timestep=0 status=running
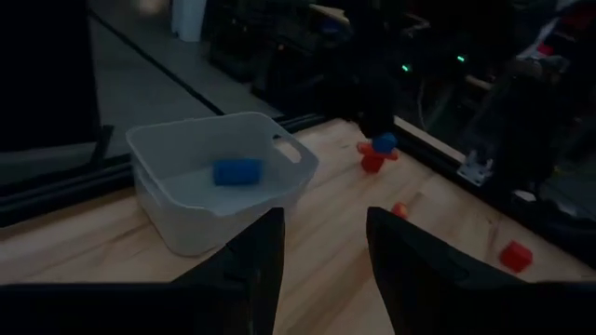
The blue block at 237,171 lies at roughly 41.4 centimetres from the camera.
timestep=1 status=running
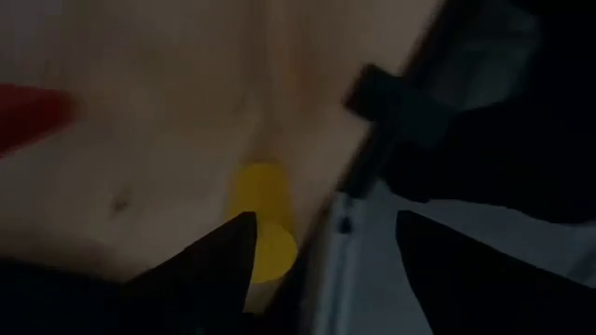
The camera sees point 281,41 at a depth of 14.6 centimetres.
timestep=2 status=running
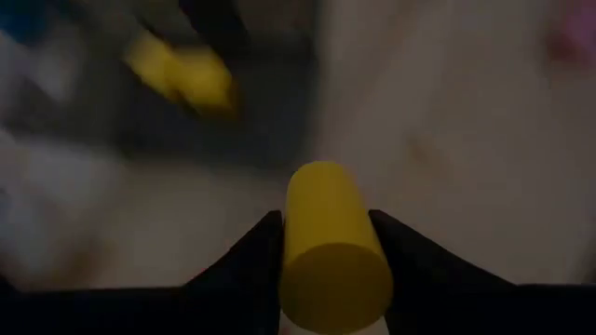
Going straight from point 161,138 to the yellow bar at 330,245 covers 23.3 centimetres.
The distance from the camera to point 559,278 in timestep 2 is 20.8 centimetres.
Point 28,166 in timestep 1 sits 15.4 centimetres from the camera.
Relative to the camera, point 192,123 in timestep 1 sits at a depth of 15.7 centimetres.
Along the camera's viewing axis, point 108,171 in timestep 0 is 35.3 centimetres out.
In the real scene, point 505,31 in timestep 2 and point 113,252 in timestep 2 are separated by 37.4 centimetres, point to point.
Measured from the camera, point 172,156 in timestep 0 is 37.9 centimetres away.
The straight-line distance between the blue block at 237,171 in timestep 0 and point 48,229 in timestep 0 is 20.9 centimetres.
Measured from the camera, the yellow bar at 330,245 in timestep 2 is 7.4 centimetres away.
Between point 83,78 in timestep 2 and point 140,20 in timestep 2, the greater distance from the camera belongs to point 140,20 in timestep 2.
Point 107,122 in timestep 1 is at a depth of 15.0 centimetres.
